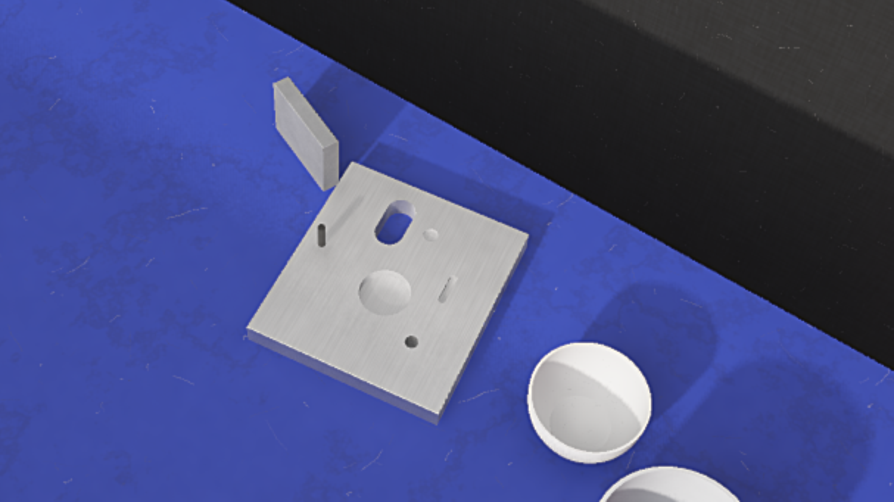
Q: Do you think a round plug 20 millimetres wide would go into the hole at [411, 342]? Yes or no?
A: no
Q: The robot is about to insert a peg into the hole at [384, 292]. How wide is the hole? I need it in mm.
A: 41
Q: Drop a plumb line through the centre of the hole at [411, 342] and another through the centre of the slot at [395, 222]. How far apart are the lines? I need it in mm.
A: 110
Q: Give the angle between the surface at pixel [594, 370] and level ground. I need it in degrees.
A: 65
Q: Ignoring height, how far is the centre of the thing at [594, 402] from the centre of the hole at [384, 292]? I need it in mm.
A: 179
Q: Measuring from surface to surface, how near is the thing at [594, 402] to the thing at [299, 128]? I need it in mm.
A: 243
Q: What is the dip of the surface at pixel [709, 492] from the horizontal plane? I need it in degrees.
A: 89
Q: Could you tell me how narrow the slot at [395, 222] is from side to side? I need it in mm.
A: 24
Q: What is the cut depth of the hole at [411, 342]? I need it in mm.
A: 14
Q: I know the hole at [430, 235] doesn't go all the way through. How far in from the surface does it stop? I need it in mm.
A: 3
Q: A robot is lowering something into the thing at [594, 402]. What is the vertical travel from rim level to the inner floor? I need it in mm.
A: 46
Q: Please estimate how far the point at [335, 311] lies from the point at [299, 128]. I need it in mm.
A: 163
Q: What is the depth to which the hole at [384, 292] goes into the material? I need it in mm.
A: 9
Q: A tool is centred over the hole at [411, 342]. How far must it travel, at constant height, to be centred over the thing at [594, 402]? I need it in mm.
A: 140
